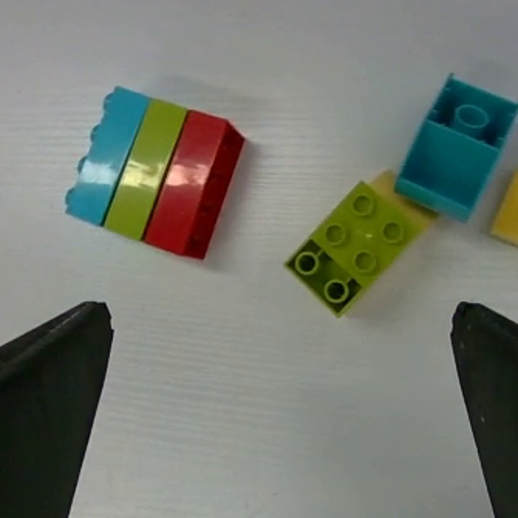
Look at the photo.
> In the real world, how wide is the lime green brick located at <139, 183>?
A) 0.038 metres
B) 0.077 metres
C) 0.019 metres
C
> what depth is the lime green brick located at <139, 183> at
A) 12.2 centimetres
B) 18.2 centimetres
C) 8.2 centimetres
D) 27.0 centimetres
D
